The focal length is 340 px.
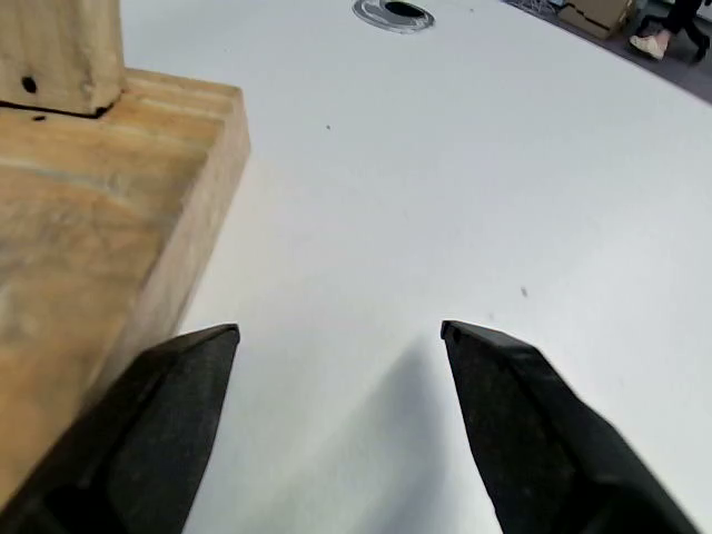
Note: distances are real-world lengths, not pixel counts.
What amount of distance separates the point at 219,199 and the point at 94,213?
0.042 meters

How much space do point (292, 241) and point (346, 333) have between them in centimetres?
4.6

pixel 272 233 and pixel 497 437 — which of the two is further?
pixel 272 233

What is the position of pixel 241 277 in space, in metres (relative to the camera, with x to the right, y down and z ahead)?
(-0.042, -0.005, 0.129)

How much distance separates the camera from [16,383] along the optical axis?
0.253ft

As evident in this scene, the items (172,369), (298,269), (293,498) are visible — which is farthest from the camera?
(298,269)

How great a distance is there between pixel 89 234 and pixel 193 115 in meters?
0.065

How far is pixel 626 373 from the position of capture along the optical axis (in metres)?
0.130

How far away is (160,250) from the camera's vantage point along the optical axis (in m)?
0.099

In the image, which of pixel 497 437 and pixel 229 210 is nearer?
pixel 497 437

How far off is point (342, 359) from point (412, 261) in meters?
0.054

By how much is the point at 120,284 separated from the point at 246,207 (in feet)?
0.221

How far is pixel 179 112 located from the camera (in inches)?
5.29

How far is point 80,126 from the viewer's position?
0.414ft

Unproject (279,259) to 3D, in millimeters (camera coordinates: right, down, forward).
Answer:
(-29, -12, 135)

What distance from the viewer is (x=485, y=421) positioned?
3.07 inches

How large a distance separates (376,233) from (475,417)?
90mm

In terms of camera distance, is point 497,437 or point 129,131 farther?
point 129,131

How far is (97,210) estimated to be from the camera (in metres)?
0.105

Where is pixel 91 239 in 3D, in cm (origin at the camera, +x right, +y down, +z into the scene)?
(-7.6, -1.5, 9.9)

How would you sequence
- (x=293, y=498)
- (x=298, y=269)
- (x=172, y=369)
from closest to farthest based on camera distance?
(x=172, y=369), (x=293, y=498), (x=298, y=269)

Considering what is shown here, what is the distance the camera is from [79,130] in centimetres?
12.5

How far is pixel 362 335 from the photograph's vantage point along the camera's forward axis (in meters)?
0.123
